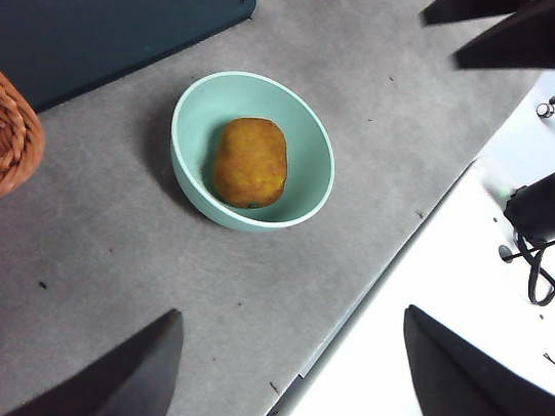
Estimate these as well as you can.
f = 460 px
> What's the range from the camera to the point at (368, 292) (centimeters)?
About 38.5 centimeters from the camera.
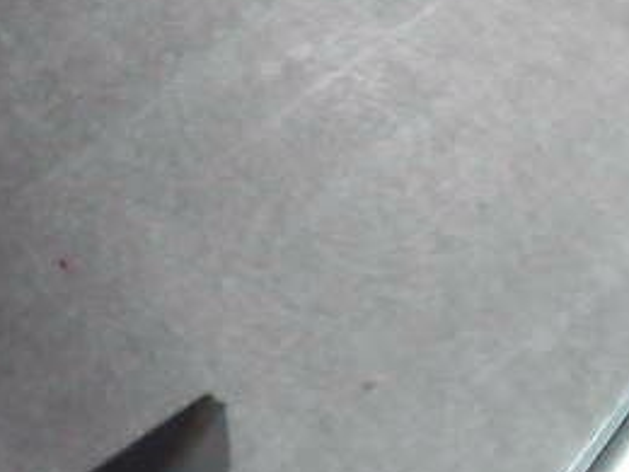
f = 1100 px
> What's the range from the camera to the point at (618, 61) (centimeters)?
About 40.8 centimeters from the camera.
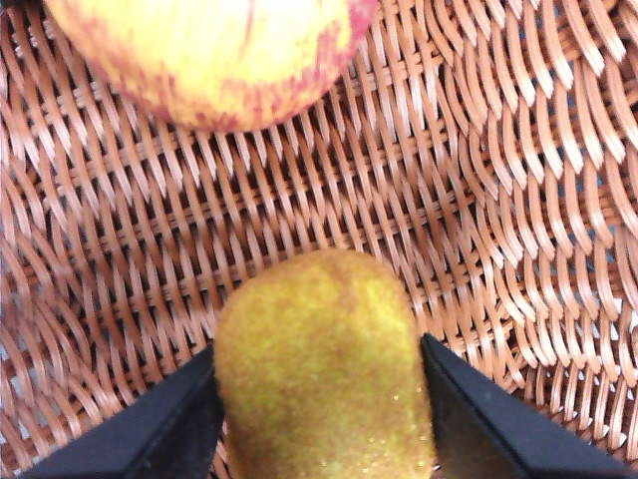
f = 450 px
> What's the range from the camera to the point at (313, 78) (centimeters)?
About 9.6 centimeters from the camera.
